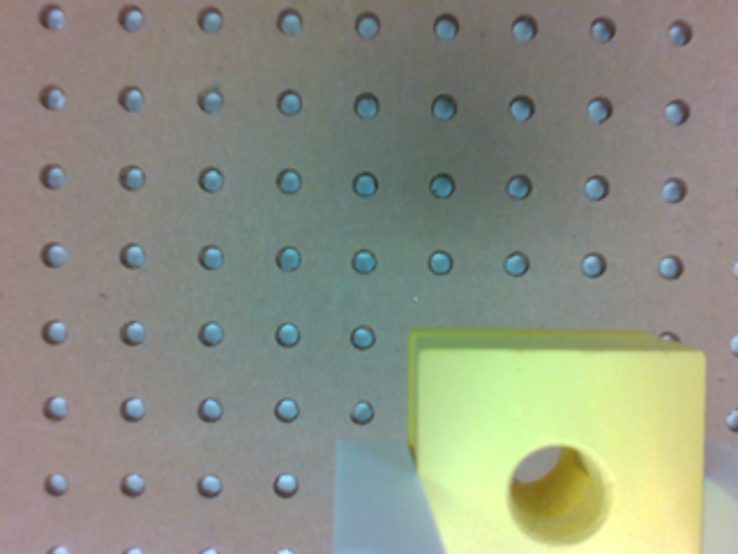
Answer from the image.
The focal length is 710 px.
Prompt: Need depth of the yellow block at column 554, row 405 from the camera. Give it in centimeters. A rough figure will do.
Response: Its depth is about 12 cm.

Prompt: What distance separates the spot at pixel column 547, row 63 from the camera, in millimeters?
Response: Somewhere near 231 mm.

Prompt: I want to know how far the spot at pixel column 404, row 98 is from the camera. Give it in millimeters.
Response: It's roughly 231 mm from the lens.

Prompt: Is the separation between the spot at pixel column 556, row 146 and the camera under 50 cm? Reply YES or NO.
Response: YES

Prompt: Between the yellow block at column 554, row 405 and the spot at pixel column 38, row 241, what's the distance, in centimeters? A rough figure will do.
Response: ~18 cm

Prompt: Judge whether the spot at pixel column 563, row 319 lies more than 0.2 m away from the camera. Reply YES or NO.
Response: YES

